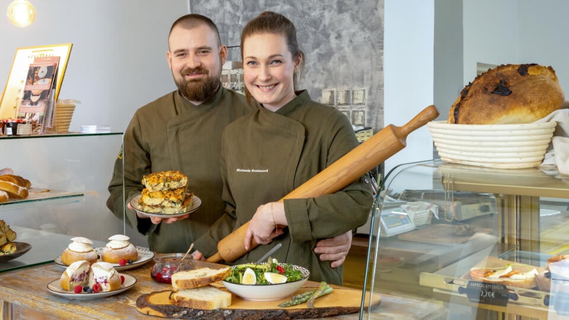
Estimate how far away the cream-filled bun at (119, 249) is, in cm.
200.4
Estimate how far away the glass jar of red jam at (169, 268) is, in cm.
185.9
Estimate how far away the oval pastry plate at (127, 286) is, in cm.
170.7
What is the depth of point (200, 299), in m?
1.558
